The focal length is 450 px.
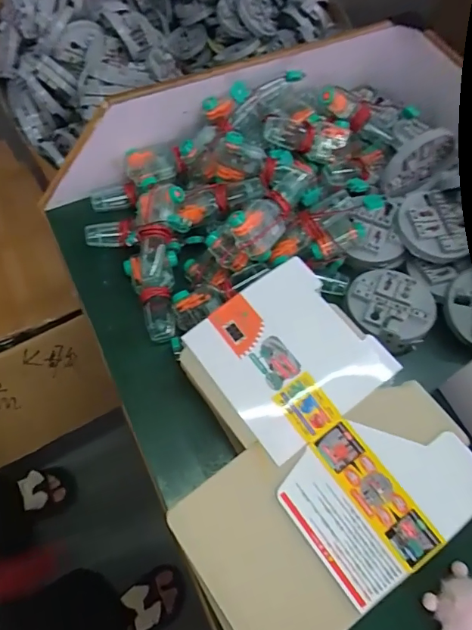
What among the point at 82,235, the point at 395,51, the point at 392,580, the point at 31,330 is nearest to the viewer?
the point at 392,580

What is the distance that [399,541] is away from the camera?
40.9 centimetres

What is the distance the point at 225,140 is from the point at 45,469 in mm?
992

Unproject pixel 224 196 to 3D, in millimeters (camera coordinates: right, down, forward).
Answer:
(-15, -150, 569)

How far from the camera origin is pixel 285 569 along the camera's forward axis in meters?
0.411

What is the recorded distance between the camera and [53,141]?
85.5 cm

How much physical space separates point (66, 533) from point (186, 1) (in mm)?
1280

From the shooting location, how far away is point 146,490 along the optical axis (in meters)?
1.144

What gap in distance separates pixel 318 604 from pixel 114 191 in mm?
542

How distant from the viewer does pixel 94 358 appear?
100.2 centimetres

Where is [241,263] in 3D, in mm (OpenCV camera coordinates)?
(7, -62, 549)

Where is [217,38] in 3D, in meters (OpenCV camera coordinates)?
(-0.043, -0.642, 1.045)

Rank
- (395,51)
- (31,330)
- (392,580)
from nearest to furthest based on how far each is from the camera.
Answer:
(392,580), (395,51), (31,330)

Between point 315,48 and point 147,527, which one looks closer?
point 315,48

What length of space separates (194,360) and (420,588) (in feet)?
1.043

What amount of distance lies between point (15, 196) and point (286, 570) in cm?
105.8

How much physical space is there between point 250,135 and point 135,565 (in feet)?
3.269

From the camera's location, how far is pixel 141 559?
42.53 inches

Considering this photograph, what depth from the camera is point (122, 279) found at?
0.582 meters

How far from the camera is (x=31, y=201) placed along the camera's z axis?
1.089 meters

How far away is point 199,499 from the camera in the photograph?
0.430 metres

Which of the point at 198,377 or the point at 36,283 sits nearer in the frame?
the point at 198,377

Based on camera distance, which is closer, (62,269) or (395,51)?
(395,51)
